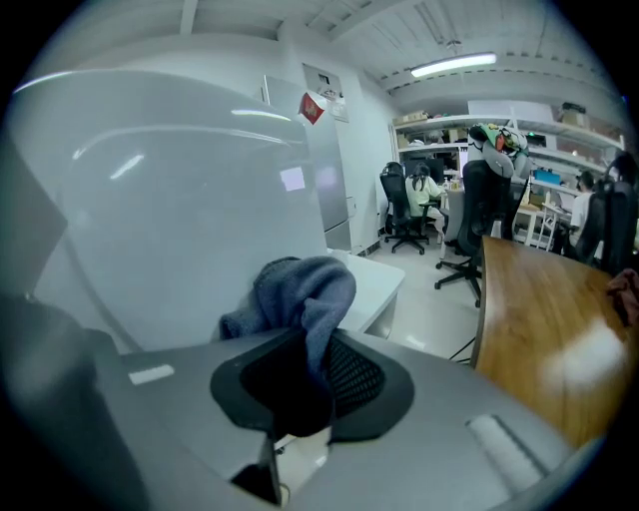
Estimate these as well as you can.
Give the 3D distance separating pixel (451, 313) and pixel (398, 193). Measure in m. 1.33 m
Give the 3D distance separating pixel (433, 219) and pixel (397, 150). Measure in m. 1.48 m
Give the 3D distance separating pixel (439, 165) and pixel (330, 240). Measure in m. 2.13 m
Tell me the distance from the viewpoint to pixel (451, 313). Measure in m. 0.88 m
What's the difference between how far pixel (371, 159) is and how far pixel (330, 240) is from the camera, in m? 0.69 m
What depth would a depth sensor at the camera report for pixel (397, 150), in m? 2.16 m
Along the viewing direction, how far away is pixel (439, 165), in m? 1.60 m
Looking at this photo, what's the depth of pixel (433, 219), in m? 1.64 m
